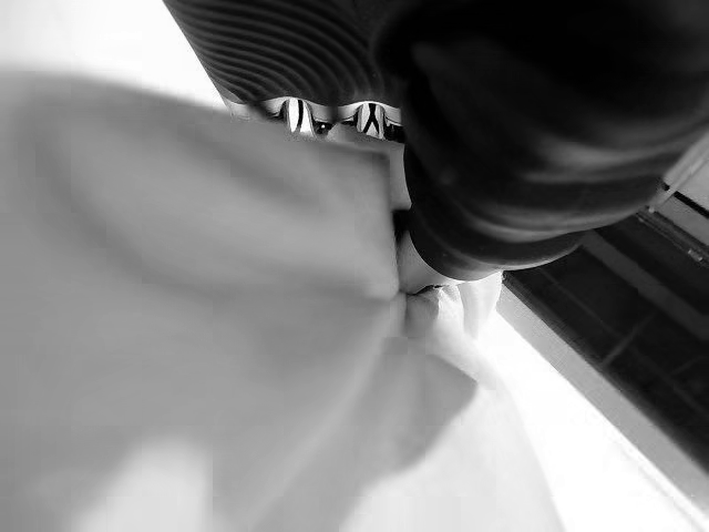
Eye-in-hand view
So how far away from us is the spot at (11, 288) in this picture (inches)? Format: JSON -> {"answer_in": 3.3}
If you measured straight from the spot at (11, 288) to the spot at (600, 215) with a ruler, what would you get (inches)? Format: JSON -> {"answer_in": 5.3}
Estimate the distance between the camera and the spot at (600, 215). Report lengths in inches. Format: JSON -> {"answer_in": 2.6}
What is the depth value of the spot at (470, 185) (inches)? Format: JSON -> {"answer_in": 2.5}
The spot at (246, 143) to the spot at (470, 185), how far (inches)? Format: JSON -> {"answer_in": 2.4}
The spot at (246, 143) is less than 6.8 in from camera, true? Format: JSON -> {"answer": true}
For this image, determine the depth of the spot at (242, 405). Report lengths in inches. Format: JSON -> {"answer_in": 4.0}
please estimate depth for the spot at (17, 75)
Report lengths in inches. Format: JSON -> {"answer_in": 3.2}
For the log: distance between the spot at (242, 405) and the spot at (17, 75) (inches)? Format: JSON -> {"answer_in": 4.0}
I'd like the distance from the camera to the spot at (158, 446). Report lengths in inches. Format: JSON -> {"answer_in": 3.7}
